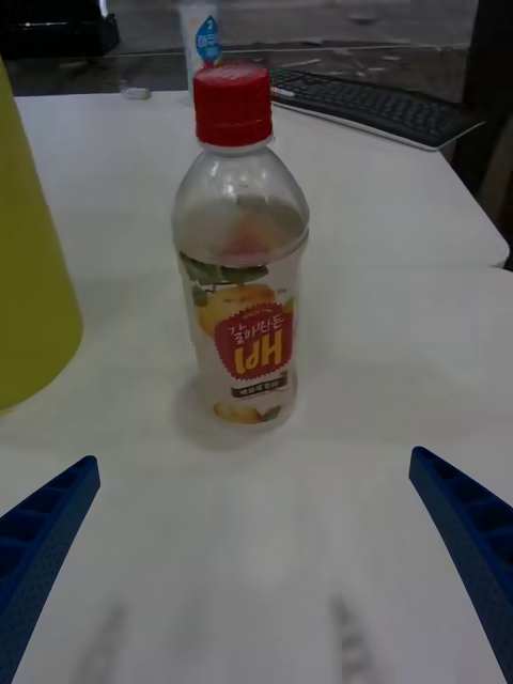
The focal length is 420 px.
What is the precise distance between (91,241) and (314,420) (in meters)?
0.328

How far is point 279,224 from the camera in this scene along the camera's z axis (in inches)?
7.50

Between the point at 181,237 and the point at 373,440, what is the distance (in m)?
0.187

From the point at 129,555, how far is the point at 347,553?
12.5 cm

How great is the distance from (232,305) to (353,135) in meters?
0.536

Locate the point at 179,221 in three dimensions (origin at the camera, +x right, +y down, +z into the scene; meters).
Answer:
(-0.034, -0.057, 0.194)

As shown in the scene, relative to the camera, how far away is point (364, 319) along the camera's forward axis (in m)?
0.367

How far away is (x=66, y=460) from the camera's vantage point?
285 mm

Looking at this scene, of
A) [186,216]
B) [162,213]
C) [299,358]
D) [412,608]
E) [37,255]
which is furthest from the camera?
[162,213]

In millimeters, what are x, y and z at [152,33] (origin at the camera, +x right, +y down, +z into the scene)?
(-1048, -3276, 4355)

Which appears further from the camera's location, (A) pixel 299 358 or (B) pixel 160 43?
(B) pixel 160 43

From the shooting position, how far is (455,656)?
201mm

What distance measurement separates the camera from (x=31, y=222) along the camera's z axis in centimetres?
27.3

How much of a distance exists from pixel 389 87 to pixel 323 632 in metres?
0.811

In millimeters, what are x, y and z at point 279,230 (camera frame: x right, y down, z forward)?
(12, -52, 191)

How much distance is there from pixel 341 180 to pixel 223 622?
496 mm

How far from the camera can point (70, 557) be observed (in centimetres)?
24.1

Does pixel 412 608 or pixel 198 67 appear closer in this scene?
pixel 412 608

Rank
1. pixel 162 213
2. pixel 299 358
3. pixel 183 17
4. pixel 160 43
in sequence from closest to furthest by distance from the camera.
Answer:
pixel 299 358, pixel 162 213, pixel 183 17, pixel 160 43

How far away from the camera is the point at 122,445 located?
29.1cm

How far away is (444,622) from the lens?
0.693 feet

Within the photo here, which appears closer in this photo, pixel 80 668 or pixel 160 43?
pixel 80 668

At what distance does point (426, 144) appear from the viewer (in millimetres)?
582
